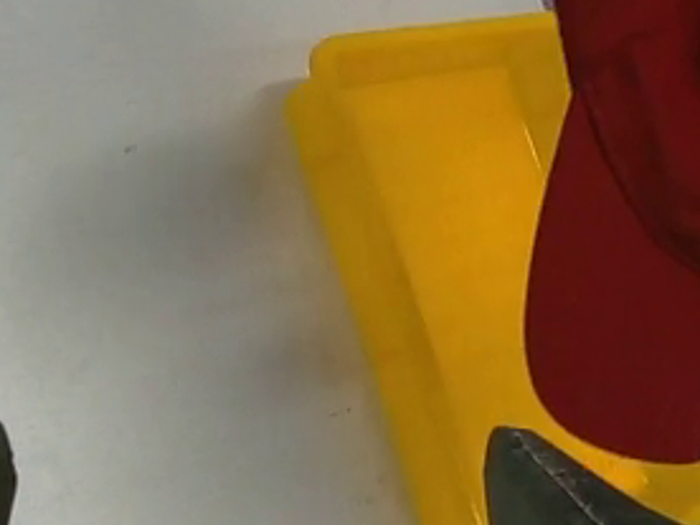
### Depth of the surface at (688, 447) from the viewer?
38.5 centimetres.

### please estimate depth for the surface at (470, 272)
69.6 centimetres.

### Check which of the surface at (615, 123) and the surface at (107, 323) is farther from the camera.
The surface at (107, 323).

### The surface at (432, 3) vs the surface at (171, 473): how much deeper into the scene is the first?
22.5 centimetres.

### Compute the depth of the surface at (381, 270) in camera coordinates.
58.8 centimetres.

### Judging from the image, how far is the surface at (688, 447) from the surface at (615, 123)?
12.9 centimetres.

